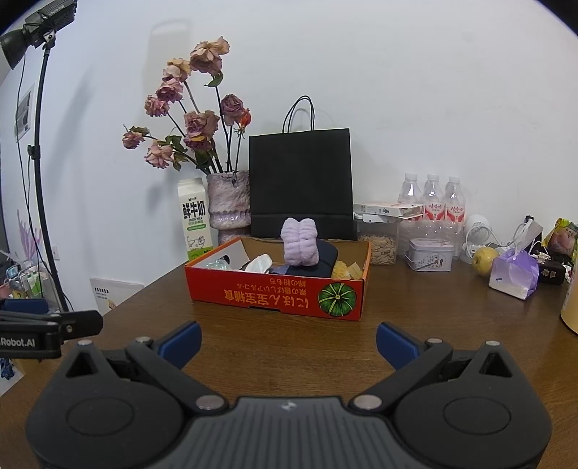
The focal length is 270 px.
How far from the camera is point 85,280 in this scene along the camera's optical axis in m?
1.108

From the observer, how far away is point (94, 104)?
0.789 metres

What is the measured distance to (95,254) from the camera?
1025 mm

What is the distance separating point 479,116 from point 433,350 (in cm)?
78.8

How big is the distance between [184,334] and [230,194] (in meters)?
0.590

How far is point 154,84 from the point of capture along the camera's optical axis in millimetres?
715

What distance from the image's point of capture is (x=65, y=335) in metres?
0.132

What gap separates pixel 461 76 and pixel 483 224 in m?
0.426

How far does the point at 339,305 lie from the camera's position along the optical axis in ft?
1.327

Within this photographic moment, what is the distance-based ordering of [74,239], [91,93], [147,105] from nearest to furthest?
[147,105] → [91,93] → [74,239]

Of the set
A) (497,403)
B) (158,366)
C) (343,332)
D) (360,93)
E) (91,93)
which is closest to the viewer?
(497,403)

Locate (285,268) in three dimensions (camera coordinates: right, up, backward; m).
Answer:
(-0.008, -0.016, -0.494)

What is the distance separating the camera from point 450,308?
408 mm

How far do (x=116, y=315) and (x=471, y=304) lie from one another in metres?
0.682

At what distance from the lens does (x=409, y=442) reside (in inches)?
1.58

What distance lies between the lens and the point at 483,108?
0.516 m

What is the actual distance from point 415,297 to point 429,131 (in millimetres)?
454

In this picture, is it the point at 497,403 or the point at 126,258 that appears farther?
the point at 126,258

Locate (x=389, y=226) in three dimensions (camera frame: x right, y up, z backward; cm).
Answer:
(23.5, 7.9, -59.9)

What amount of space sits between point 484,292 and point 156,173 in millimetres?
1019

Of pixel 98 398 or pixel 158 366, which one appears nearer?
pixel 98 398

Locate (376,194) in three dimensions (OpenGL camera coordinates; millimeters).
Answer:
(232, 179, -684)
